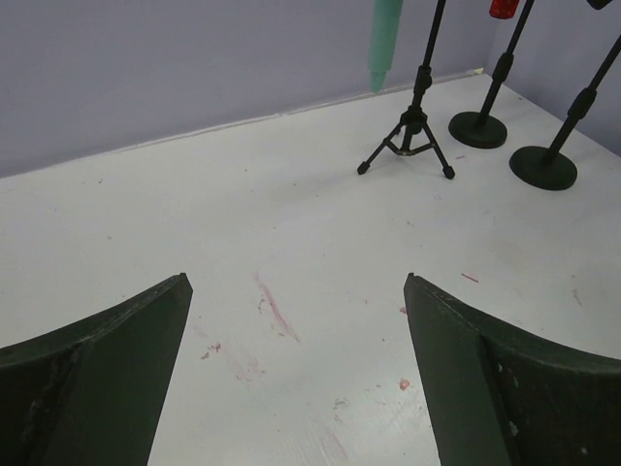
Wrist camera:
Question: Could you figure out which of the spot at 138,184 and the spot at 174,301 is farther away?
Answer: the spot at 138,184

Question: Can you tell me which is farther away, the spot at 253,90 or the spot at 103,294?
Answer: the spot at 253,90

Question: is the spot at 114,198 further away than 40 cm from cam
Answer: yes

